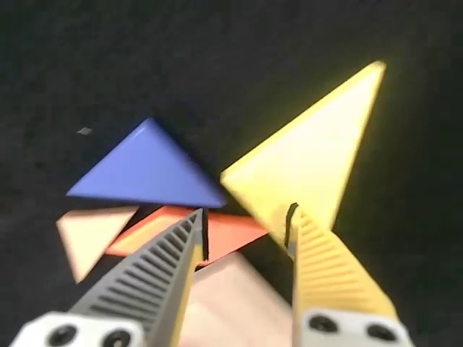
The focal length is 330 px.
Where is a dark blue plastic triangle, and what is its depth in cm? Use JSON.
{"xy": [148, 170], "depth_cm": 14.1}
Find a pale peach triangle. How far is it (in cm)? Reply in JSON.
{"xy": [87, 235], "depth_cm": 16.0}
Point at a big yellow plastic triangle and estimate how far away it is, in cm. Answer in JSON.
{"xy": [304, 155], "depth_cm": 13.5}
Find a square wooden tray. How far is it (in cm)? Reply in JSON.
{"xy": [231, 303], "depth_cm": 17.8}
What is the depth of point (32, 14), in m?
0.120
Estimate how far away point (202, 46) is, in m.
0.122
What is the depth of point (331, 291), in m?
0.089
